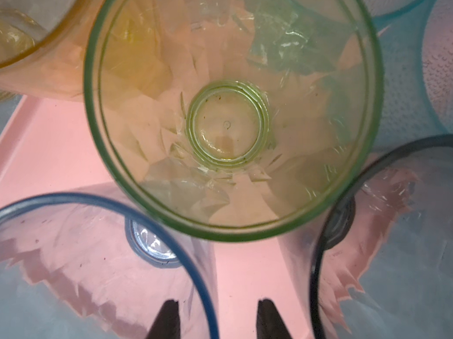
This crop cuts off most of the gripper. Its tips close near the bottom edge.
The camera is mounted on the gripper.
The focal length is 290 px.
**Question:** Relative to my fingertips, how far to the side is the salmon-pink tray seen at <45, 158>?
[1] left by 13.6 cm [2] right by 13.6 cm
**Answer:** 1

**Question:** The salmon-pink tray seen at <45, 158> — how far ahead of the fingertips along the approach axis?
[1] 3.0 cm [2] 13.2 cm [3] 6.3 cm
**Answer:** 2

